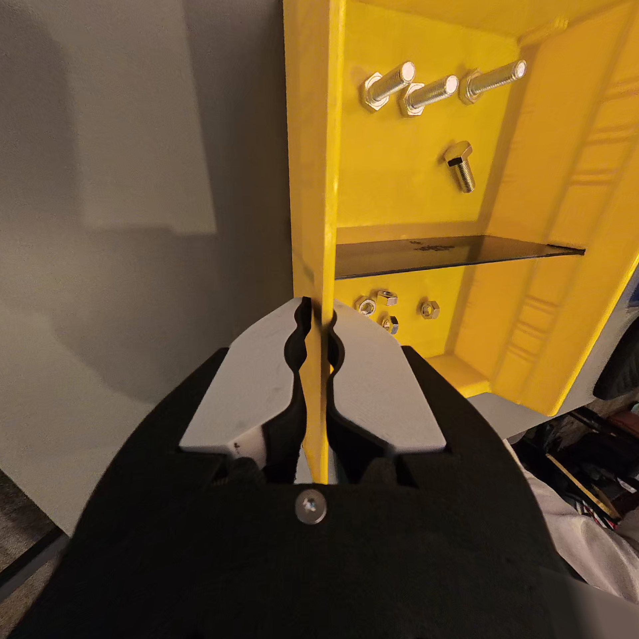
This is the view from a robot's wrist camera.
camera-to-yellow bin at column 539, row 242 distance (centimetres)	21.0
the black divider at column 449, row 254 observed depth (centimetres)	18.3
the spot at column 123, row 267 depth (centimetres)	16.6
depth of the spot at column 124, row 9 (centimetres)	12.3
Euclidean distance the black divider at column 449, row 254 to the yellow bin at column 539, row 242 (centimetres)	9.0
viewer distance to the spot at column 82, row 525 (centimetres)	5.1
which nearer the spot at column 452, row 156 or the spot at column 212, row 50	spot at column 212, row 50
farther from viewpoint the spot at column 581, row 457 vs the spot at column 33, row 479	spot at column 581, row 457
